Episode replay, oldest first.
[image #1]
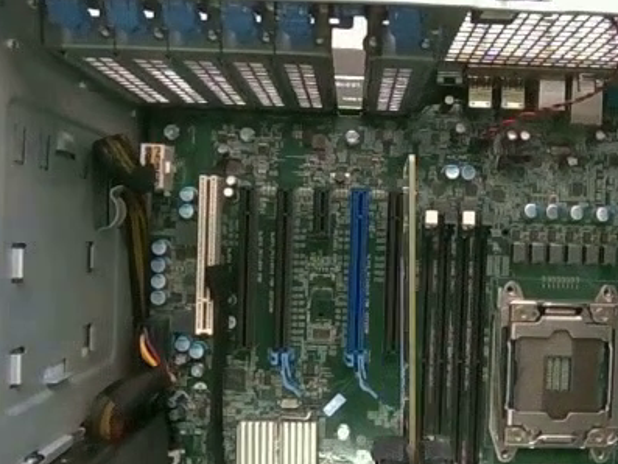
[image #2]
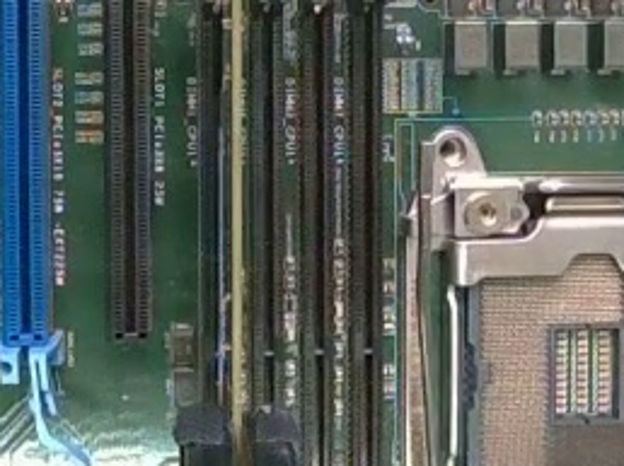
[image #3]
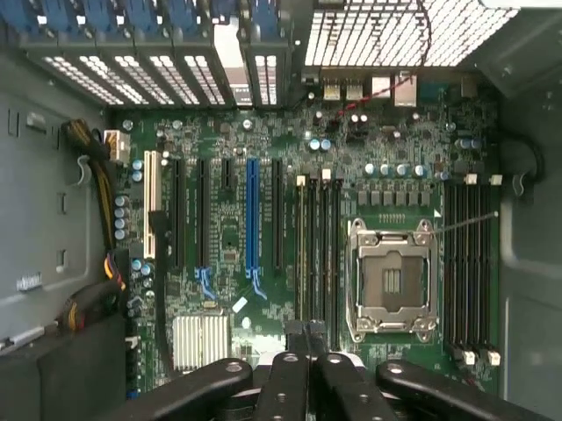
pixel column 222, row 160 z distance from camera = 28.2 centimeters
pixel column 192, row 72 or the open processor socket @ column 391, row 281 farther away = the open processor socket @ column 391, row 281
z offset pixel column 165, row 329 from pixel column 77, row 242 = 3.8 centimeters
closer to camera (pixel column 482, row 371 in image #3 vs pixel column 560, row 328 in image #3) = pixel column 560, row 328 in image #3
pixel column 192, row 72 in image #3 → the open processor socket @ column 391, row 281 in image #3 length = 22.0 centimeters
